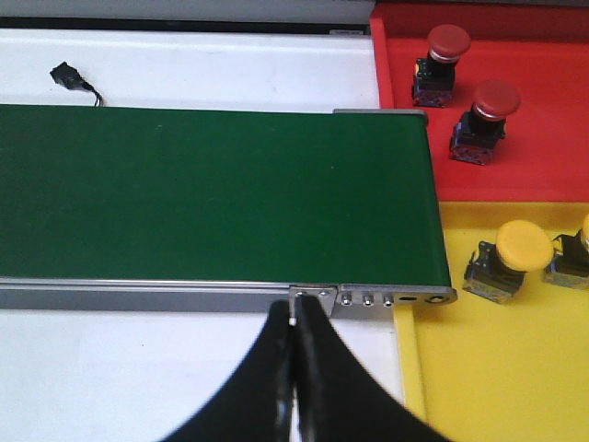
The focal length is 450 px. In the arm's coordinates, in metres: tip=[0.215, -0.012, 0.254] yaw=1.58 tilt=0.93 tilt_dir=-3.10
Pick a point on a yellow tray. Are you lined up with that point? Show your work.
Yellow tray: pixel (493, 372)
Going straight down, the gripper lands at: (314, 441)
Gap right in the picture ≈ 0.134 m
Gap up in the picture ≈ 0.042 m
Picture right, in the arm's axes = (cos(yaw), sin(yaw)) = (cos(1.58), sin(1.58)) = (-0.009, 1.000)
Picture up, in the arm's axes = (-sin(yaw), cos(yaw)) = (-1.000, -0.009)
Move = gap right · picture right + gap up · picture up = 0.134 · (-0.009, 1.000) + 0.042 · (-1.000, -0.009) = (-0.043, 0.134) m
Goal = tip + move = (0.215, -0.012) + (-0.043, 0.134) = (0.172, 0.122) m
Distance to move = √((-0.043)² + 0.134²) = 0.141 m
Lined up (within 0.02 m)? 0.141 ≥ 0.02, so no
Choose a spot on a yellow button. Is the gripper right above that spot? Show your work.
Yellow button: pixel (525, 246)
Going straight down, the gripper lands at: (314, 441)
Gap right in the picture ≈ 0.148 m
Gap up in the picture ≈ 0.106 m
Picture right, in the arm's axes = (cos(yaw), sin(yaw)) = (cos(1.58), sin(1.58)) = (-0.009, 1.000)
Picture up, in the arm's axes = (-sin(yaw), cos(yaw)) = (-1.000, -0.009)
Move = gap right · picture right + gap up · picture up = 0.148 · (-0.009, 1.000) + 0.106 · (-1.000, -0.009) = (-0.107, 0.147) m
Goal = tip + move = (0.215, -0.012) + (-0.107, 0.147) = (0.108, 0.135) m
Distance to move = √((-0.107)² + 0.147²) = 0.182 m
Lined up (within 0.02 m)? 0.182 ≥ 0.02, so no
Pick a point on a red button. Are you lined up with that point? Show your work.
Red button: pixel (448, 40)
Going straight down, the gripper lands at: (314, 441)
Gap right in the picture ≈ 0.135 m
Gap up in the picture ≈ 0.307 m
Picture right, in the arm's axes = (cos(yaw), sin(yaw)) = (cos(1.58), sin(1.58)) = (-0.009, 1.000)
Picture up, in the arm's axes = (-sin(yaw), cos(yaw)) = (-1.000, -0.009)
Move = gap right · picture right + gap up · picture up = 0.135 · (-0.009, 1.000) + 0.307 · (-1.000, -0.009) = (-0.308, 0.132) m
Goal = tip + move = (0.215, -0.012) + (-0.308, 0.132) = (-0.093, 0.120) m
Distance to move = √((-0.308)² + 0.132²) = 0.335 m
Lined up (within 0.02 m)? 0.335 ≥ 0.02, so no
